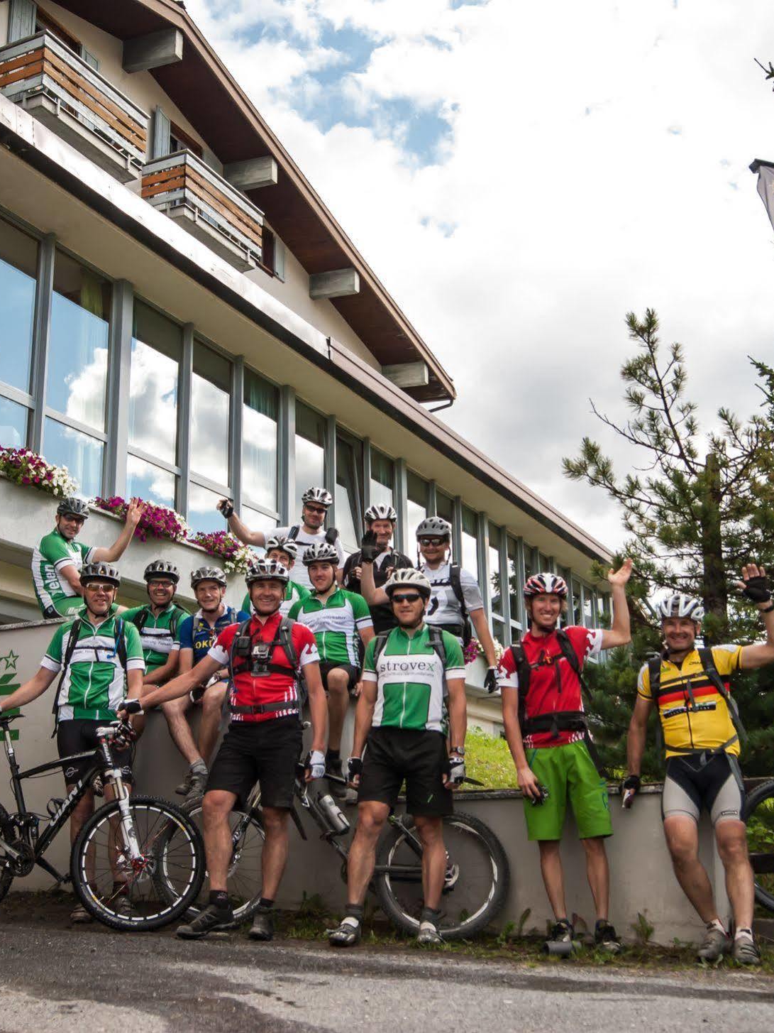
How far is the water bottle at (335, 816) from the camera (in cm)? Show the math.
Edge pixels: (323, 794), (344, 833)
Real size ~ 26.5 cm
Size in pixels = sqrt((344 - 323)**2 + (833 - 794)**2) = 44 px
Focal length ~ 1180 px
Distance = focal length * real size / size in pixels = 1180 * 26.5 / 44 = 710.7 cm
